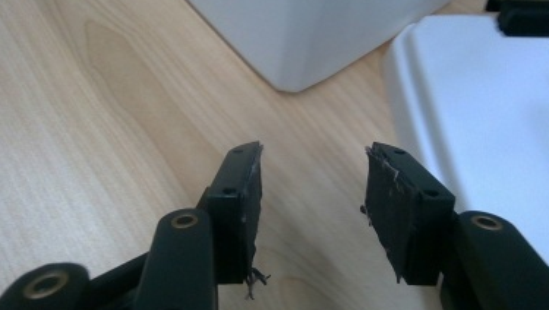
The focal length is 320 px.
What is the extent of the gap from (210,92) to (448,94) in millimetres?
116

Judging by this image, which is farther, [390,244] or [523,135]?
[523,135]

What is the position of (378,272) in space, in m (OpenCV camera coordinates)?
(0.044, 0.050, 0.134)

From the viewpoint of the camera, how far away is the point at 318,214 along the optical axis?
0.470ft

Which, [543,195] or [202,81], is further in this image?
[202,81]

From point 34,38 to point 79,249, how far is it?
0.397 ft

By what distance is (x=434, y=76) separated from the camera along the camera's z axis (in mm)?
148

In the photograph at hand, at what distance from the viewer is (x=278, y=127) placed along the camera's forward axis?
0.161 metres

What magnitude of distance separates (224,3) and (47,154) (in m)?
0.109

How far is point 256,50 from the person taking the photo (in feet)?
0.516

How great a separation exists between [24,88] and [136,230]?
9.6 centimetres

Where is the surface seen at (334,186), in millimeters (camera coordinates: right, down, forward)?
(28, 15, 150)

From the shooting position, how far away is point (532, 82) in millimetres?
151

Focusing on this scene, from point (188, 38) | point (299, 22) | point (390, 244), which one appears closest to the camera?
point (390, 244)

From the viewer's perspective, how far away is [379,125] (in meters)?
0.167

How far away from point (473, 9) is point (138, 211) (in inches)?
9.70

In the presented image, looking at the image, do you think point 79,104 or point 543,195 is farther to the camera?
point 79,104

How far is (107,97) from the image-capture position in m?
0.161

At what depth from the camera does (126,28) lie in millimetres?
182

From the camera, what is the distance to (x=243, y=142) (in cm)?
15.6

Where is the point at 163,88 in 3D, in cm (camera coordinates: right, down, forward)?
(-5.7, -3.5, 16.6)

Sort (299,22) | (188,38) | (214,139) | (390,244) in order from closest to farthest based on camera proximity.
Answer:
(390,244), (299,22), (214,139), (188,38)
